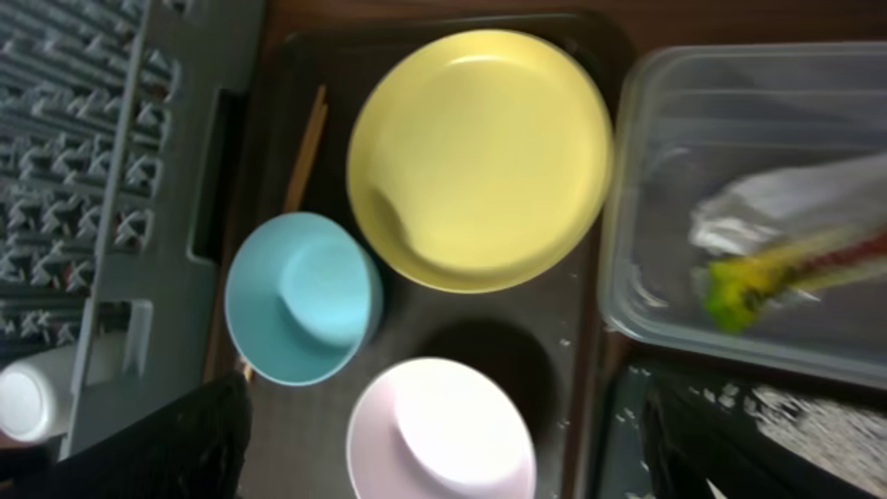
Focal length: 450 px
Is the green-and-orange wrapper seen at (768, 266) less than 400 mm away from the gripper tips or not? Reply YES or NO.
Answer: YES
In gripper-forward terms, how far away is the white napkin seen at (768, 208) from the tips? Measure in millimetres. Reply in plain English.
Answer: 161 mm from the fingertips.
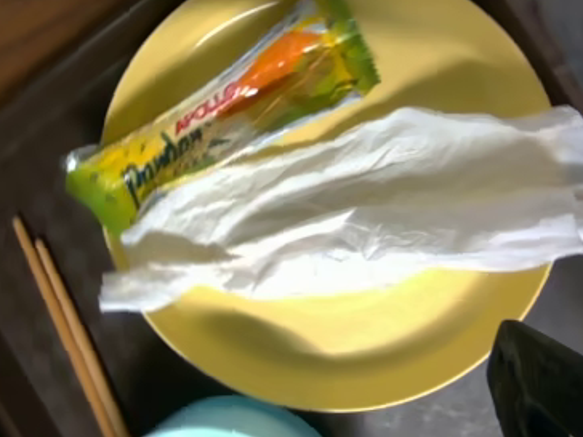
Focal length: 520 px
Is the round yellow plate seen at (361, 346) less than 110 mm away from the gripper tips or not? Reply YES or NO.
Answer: NO
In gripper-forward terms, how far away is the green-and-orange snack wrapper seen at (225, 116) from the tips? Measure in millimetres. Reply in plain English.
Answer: 138 mm from the fingertips.
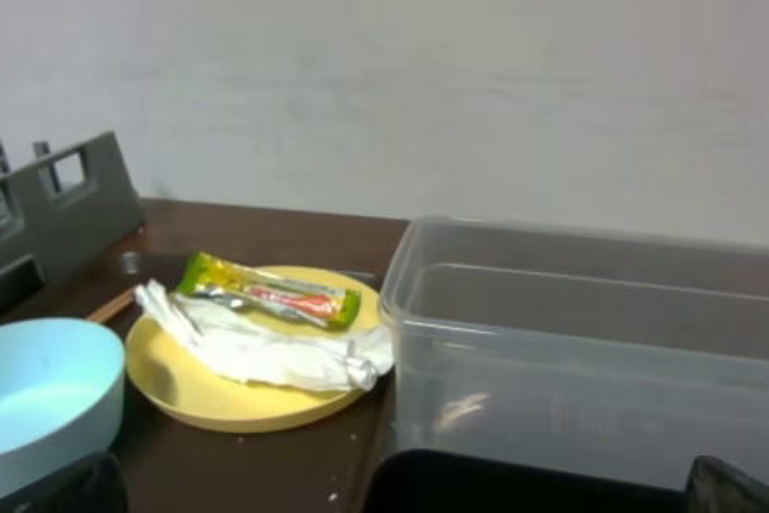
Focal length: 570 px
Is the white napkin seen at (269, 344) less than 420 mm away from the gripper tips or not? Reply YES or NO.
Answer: YES
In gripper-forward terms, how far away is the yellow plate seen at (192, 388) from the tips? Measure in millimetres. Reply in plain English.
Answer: 239 mm from the fingertips.
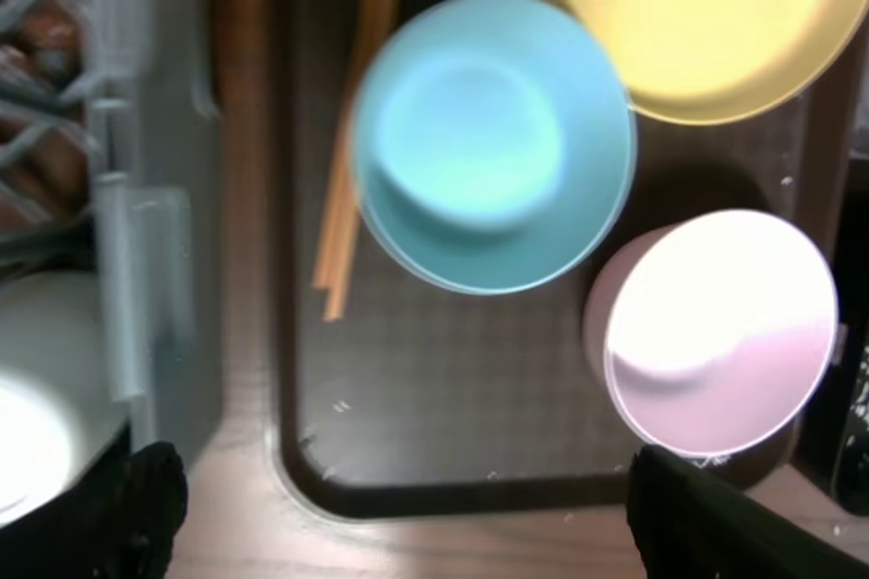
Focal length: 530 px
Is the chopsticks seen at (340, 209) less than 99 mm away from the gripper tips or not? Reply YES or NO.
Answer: NO
